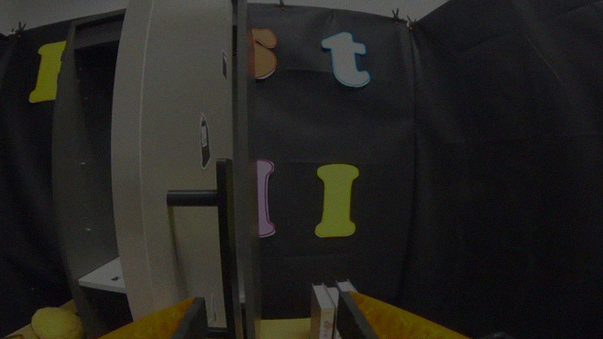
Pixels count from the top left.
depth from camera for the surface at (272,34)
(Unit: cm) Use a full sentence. In camera coordinates, the surface at (272,34) has a depth of 100 cm.
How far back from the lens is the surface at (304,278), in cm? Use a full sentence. In this image, the depth of the surface at (304,278) is roughly 103 cm.
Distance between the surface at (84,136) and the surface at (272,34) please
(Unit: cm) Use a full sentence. The actual distance between the surface at (84,136) and the surface at (272,34) is close to 79 cm.
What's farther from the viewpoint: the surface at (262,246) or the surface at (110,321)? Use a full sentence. In this photo, of the surface at (262,246) and the surface at (110,321), the more distant one is the surface at (262,246).
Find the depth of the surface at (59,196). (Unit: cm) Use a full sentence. In this image, the depth of the surface at (59,196) is roughly 42 cm.
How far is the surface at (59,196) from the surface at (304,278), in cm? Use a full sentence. In the real scene, the surface at (59,196) and the surface at (304,278) are separated by 87 cm, point to point.
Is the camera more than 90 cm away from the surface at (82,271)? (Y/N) N.
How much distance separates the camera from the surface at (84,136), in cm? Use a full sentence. The depth of the surface at (84,136) is 51 cm.
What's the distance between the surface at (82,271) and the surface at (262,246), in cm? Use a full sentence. The 3D distance between the surface at (82,271) and the surface at (262,246) comes to 63 cm.
